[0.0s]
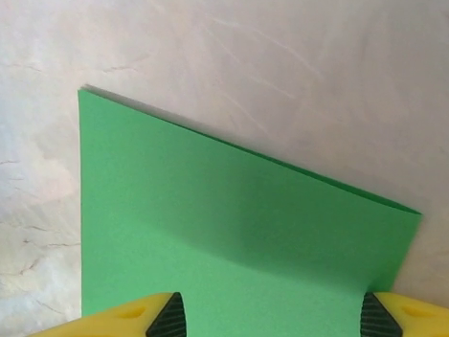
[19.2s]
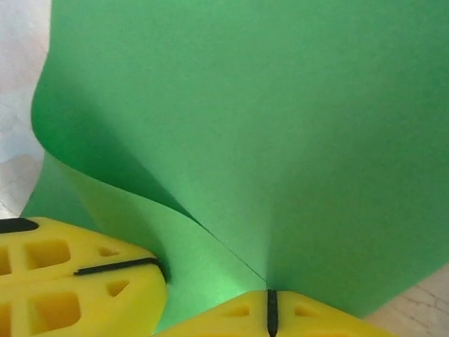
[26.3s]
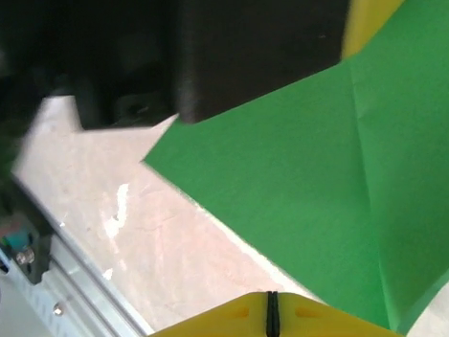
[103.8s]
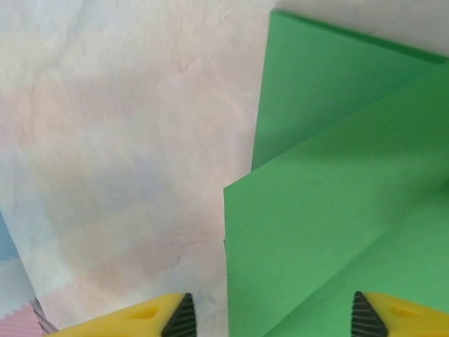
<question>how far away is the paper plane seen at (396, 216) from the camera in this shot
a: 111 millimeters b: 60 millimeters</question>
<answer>a</answer>
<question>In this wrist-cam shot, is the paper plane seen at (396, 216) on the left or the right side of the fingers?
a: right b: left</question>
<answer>a</answer>
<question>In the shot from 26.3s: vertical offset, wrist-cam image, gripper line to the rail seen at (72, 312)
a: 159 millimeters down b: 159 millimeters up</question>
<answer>a</answer>
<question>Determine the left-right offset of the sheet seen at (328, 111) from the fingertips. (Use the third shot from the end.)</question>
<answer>9 millimeters to the right</answer>
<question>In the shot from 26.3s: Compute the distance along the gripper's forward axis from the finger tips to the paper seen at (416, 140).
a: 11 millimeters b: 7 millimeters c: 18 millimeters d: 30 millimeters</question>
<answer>d</answer>
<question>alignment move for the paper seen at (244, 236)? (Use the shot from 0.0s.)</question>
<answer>8 millimeters to the left, then 11 millimeters up</answer>
